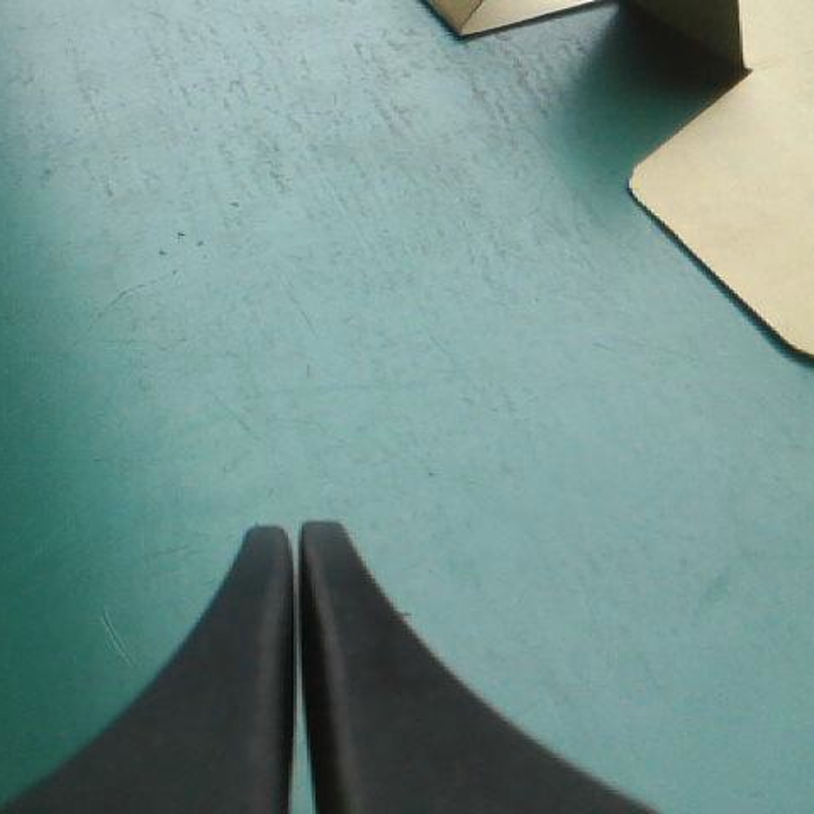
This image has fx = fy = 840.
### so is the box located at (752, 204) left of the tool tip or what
no

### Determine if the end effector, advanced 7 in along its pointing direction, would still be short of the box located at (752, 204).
yes

